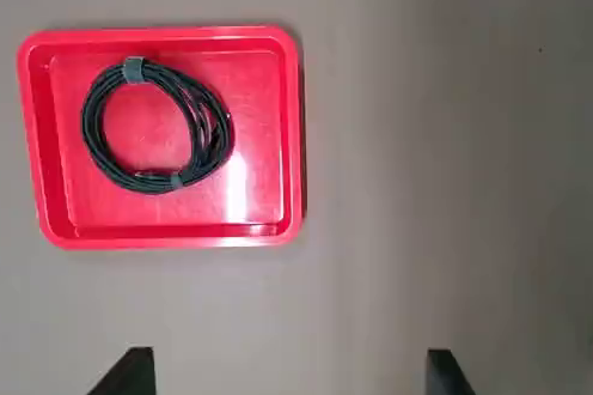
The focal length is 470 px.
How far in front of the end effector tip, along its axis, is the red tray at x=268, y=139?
Approximately 43.6 cm.
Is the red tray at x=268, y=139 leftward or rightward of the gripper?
left
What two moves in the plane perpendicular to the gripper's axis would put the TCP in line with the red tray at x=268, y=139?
Left: 6.2 cm, up: 7.8 cm.
